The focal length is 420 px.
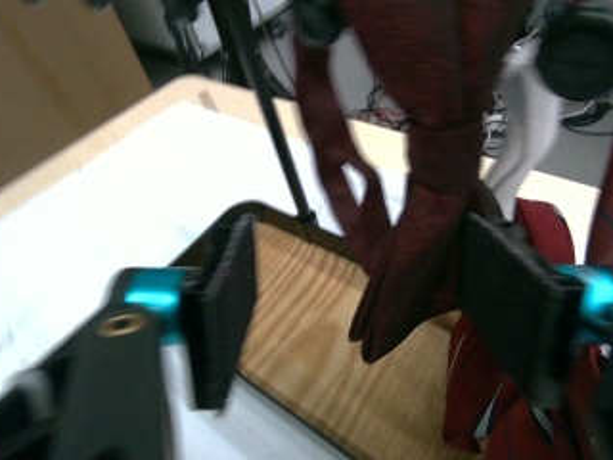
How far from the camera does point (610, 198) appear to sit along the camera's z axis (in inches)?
3.11

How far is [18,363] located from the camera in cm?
27.1

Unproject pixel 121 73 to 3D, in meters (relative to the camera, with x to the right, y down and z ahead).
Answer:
(-0.734, -0.621, 1.664)

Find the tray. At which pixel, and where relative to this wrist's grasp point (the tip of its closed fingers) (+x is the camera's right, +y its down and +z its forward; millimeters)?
[313, 336], offset (-8, 52, 116)

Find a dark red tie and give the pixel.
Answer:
(431, 192)

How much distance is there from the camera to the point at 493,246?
81 millimetres

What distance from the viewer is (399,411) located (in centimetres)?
19.3

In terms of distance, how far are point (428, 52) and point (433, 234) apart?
0.04 metres

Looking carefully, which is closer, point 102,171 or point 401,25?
point 401,25

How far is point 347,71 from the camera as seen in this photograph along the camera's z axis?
5.906 feet

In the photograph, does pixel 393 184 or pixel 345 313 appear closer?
pixel 345 313

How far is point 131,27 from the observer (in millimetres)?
1948

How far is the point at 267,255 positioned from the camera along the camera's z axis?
27.3 cm

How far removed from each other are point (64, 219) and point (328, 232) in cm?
25.0

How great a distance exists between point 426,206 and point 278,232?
188mm

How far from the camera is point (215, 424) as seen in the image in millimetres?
216

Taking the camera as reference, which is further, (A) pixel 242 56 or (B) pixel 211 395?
(A) pixel 242 56

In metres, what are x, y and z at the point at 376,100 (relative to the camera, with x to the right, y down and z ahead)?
(0.272, -0.502, 1.608)

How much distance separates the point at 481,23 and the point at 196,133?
37.4cm
